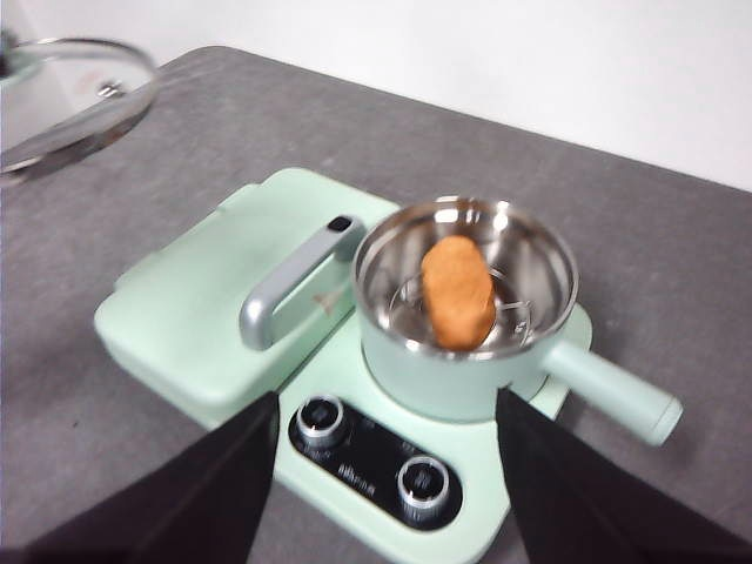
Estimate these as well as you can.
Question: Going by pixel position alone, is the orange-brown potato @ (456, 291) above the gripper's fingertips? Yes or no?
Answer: yes

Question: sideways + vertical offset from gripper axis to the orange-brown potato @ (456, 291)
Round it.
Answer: 5 cm to the right, 7 cm down

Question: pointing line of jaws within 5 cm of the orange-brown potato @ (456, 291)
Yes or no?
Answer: no

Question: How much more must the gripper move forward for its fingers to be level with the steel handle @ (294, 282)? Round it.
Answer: 26 cm

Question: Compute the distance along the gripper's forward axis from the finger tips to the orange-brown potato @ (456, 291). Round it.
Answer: 23 cm

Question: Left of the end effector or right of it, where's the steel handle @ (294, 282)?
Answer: left

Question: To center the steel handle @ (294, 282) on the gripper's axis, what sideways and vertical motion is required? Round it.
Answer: 7 cm to the left, 7 cm down

